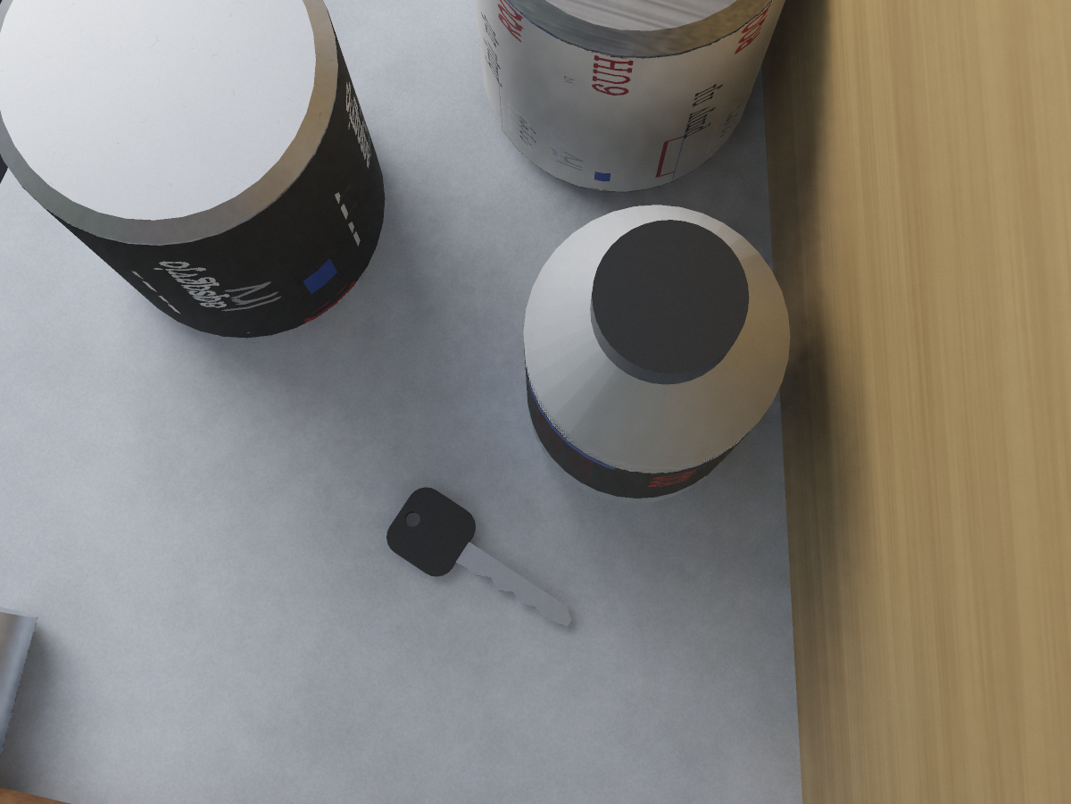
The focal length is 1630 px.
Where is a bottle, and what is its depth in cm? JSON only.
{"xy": [651, 350], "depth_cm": 31.0}
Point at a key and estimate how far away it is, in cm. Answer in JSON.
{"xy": [453, 546], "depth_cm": 42.7}
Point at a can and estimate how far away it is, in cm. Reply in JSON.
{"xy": [196, 151], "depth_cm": 33.2}
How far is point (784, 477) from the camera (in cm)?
43.1
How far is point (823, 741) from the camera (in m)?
0.385
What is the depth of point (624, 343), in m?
0.310
